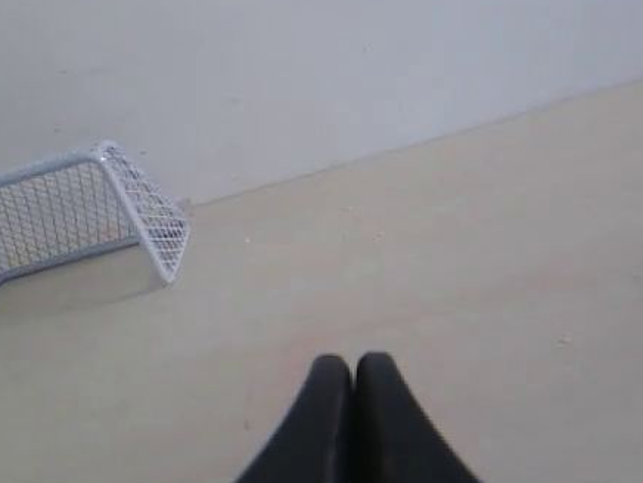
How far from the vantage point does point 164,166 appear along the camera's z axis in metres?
0.67

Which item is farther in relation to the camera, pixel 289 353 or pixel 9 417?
pixel 9 417

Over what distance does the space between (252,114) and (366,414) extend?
567mm

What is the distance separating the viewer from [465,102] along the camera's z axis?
634 millimetres

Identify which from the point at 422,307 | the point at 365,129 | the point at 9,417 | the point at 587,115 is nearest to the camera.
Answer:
the point at 422,307

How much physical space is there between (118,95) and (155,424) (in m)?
0.30

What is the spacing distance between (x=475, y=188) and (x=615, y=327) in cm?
19.5

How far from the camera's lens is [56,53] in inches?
24.04

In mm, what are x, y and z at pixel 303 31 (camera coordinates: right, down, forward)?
(-15, -174, 598)

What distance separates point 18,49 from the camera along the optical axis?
60.8 cm

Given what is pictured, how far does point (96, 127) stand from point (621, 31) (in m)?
0.46

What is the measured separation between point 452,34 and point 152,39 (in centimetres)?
24.8

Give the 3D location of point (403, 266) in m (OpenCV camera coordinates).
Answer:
(0.057, 0.018, 0.506)

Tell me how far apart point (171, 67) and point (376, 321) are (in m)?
0.30

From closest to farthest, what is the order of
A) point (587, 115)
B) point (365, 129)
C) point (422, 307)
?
point (422, 307) < point (587, 115) < point (365, 129)

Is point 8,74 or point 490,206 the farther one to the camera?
point 8,74

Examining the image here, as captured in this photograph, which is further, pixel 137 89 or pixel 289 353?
pixel 137 89

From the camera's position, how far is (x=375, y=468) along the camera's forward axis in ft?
0.28

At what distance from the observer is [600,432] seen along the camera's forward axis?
1.123 feet

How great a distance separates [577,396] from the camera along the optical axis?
0.36 m

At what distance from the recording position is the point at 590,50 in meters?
0.61

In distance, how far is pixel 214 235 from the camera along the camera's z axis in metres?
0.64

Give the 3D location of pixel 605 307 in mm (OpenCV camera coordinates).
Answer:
(161, 38, 408)
